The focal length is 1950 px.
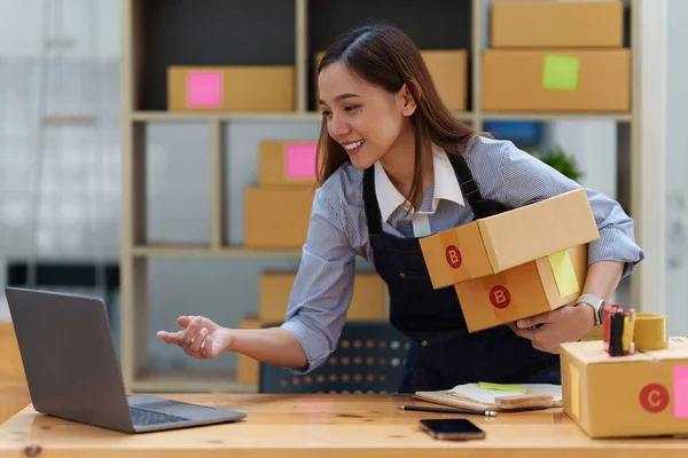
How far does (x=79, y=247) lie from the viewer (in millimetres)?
7258

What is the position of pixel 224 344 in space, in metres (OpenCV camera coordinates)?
(-0.21, 0.20, 3.43)

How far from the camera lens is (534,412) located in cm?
306

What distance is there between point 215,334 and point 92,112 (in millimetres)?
3908

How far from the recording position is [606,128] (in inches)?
277

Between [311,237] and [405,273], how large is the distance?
0.67 feet

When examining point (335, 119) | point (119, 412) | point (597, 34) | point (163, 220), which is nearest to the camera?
point (119, 412)

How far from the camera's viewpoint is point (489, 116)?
19.6 ft

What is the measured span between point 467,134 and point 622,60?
2.21 m

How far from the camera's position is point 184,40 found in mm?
6696

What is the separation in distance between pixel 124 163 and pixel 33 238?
127cm

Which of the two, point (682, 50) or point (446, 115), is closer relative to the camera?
point (446, 115)

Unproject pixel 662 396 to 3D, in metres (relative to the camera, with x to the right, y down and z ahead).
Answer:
(0.44, 0.23, 2.67)

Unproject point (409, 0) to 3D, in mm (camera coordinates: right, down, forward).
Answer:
(222, -770, 6558)

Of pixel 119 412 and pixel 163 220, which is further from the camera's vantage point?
pixel 163 220

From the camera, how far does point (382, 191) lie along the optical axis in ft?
12.6

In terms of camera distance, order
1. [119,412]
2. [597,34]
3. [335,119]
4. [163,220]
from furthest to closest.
[163,220] > [597,34] > [335,119] > [119,412]

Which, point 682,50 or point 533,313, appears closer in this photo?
point 533,313

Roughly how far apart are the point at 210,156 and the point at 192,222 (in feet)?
1.87

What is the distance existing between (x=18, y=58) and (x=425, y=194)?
12.1 feet

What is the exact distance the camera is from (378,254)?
394 cm

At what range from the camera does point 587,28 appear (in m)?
5.93

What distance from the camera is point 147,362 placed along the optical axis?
6.56 metres
